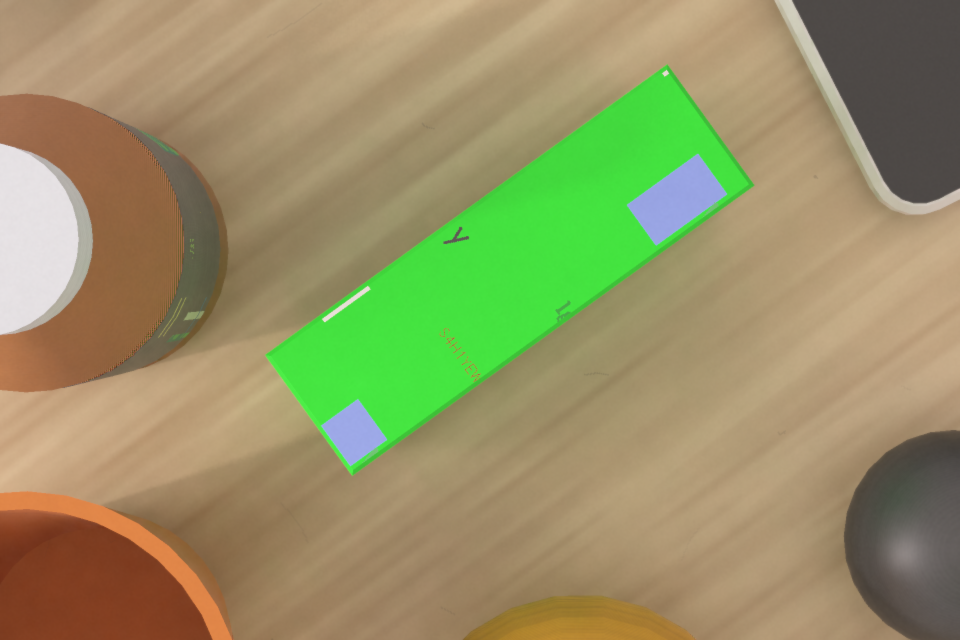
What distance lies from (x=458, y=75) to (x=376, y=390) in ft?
0.31

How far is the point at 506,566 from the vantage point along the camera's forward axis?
47.3 centimetres

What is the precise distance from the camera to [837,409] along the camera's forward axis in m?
0.47

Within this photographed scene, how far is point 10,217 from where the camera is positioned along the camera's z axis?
35.8cm

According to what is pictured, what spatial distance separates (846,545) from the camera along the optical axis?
451 millimetres

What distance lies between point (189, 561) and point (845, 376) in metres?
0.14

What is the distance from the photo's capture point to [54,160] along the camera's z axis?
0.38m

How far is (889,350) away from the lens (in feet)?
1.55

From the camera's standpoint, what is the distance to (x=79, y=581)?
0.47 m

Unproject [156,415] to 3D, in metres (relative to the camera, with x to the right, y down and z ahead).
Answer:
(-0.066, 0.019, 0.473)

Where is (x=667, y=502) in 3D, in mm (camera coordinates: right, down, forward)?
(38, 37, 473)

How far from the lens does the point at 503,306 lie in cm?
40.1

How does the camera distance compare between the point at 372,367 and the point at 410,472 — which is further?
the point at 410,472

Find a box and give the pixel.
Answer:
[509, 270]

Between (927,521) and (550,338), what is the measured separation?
0.09 meters

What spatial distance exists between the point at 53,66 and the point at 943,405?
0.634 ft

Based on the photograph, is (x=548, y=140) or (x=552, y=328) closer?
(x=552, y=328)
